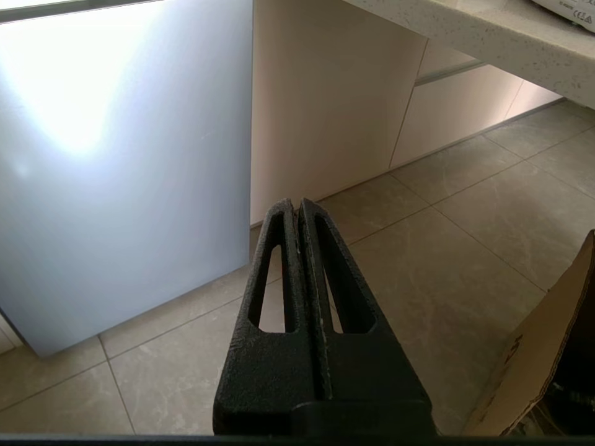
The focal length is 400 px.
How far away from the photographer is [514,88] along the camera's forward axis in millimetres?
1707

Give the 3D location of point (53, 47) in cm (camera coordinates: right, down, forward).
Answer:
(-36.3, -26.2, 57.2)

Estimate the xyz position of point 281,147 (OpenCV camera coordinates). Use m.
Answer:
(-0.047, -0.211, 1.119)

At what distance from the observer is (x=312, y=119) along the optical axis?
3.693ft

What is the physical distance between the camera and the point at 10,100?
0.578 meters

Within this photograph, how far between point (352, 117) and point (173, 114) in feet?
2.018

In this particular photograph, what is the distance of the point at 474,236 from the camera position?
4.702 ft

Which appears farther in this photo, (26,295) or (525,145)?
(525,145)

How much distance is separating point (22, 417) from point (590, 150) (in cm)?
227.3

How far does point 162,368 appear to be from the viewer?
99.7 centimetres

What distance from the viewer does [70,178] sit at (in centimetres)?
71.3

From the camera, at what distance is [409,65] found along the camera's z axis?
123.0cm

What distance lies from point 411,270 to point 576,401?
511mm

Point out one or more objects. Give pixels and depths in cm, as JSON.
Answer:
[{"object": "floor tiles", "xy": [421, 248], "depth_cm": 136.8}]

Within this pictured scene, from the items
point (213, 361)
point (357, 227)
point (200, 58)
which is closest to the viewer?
point (200, 58)

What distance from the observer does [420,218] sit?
1.475m

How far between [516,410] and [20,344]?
1.121 metres

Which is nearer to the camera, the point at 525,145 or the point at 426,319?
the point at 426,319
